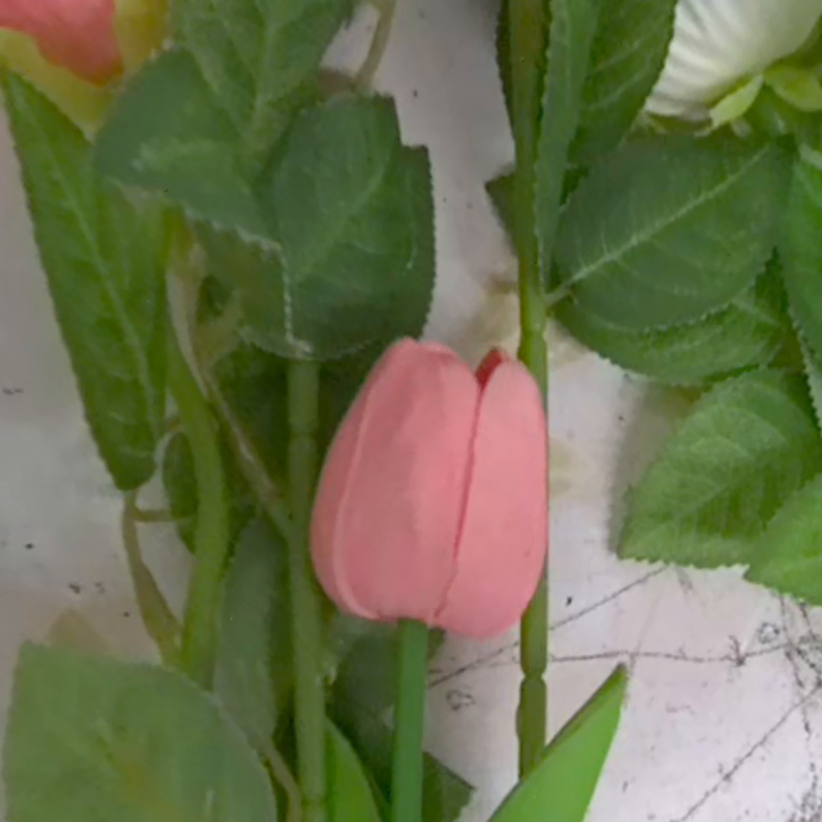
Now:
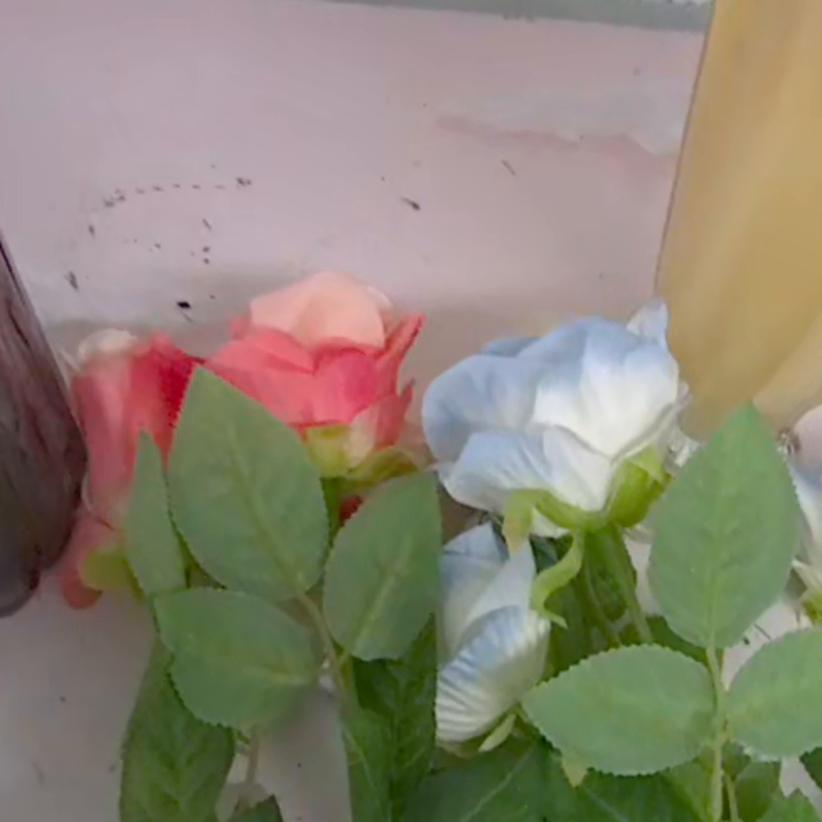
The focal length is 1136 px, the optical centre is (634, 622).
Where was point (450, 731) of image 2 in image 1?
[674, 73]
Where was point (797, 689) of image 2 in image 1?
out of view
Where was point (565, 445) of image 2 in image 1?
out of view
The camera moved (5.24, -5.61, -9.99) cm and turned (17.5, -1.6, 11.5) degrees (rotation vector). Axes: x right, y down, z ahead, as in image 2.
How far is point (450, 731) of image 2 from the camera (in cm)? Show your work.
In image 1: (674, 73)
Lens distortion: small, but non-square pixels can throw off triangulation
Depth by eye ≈ 32.7 cm
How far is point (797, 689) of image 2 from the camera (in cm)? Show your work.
In image 1: out of view, so can't triangulate
Depth by eye ≈ 32.0 cm
